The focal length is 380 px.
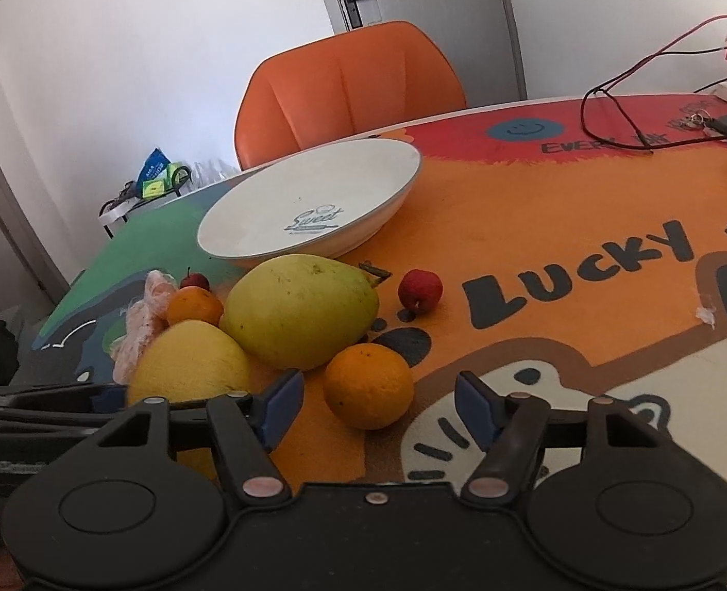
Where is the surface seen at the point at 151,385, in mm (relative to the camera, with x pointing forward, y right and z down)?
(149, -94, 40)

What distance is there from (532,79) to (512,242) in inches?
69.29

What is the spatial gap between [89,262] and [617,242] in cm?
312.7

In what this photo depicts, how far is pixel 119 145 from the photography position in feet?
6.001

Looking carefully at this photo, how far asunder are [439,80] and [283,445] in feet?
2.222

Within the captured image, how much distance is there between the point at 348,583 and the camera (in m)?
0.039

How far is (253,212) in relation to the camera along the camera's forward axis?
0.362 m

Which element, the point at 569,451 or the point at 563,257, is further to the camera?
the point at 563,257

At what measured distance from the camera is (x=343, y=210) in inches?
13.18

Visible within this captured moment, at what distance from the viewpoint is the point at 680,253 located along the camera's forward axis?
0.187m

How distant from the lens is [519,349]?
18.0 centimetres

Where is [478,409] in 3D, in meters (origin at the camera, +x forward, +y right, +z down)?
(0.107, 0.034, 0.034)

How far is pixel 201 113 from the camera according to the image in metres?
1.758

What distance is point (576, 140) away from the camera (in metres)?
0.348

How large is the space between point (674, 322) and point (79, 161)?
9.086 feet

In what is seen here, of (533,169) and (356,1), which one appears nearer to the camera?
(533,169)

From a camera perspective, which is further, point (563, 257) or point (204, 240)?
point (204, 240)

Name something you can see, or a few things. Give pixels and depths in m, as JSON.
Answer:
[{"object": "pear", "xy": [297, 312], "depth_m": 0.178}, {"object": "desk", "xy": [546, 233], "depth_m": 0.243}, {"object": "orange", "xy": [368, 385], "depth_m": 0.157}]
